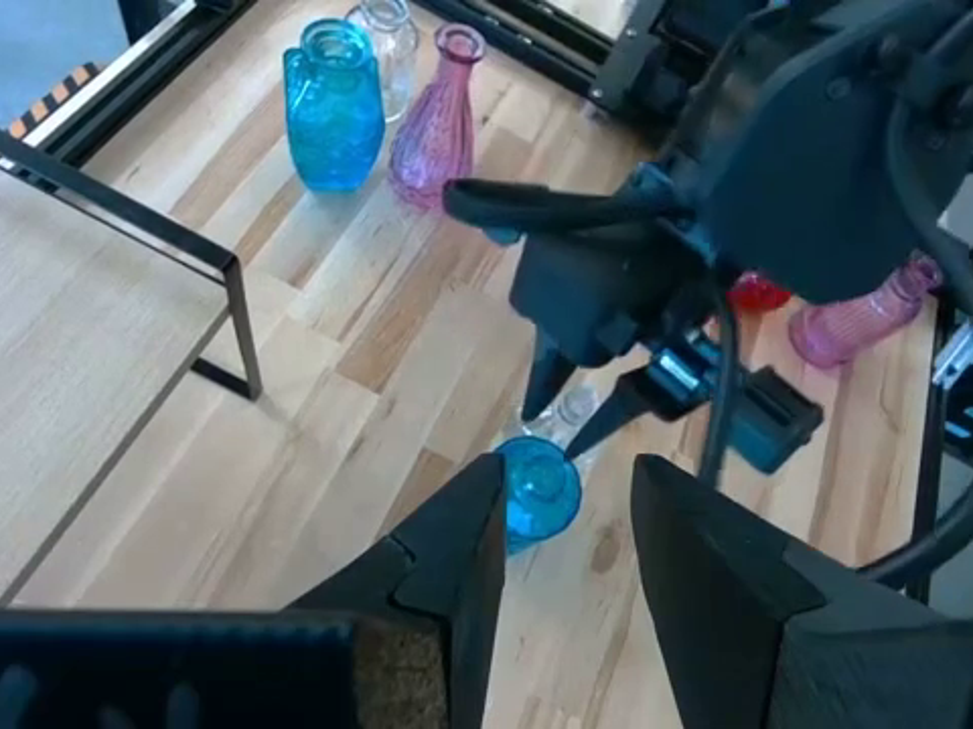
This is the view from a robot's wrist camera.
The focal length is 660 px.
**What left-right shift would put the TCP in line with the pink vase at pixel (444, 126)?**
left: 68mm

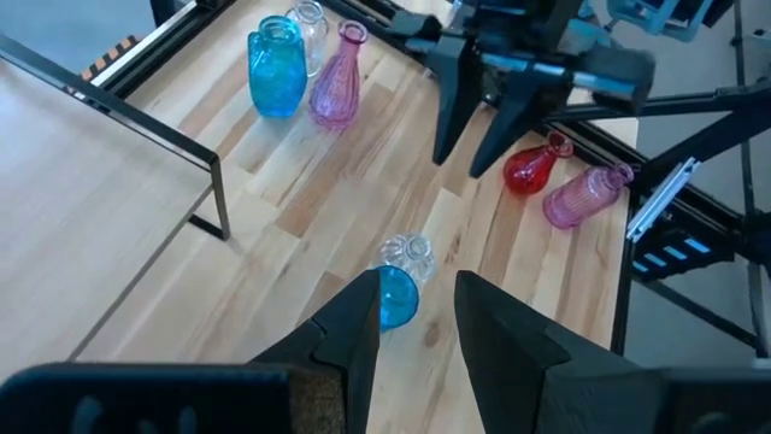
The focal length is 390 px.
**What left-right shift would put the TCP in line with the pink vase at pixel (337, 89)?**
left: 77mm

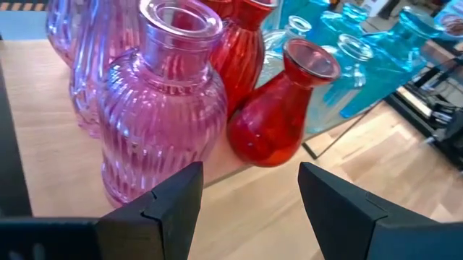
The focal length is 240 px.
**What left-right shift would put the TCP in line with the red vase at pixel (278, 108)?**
right: 24mm

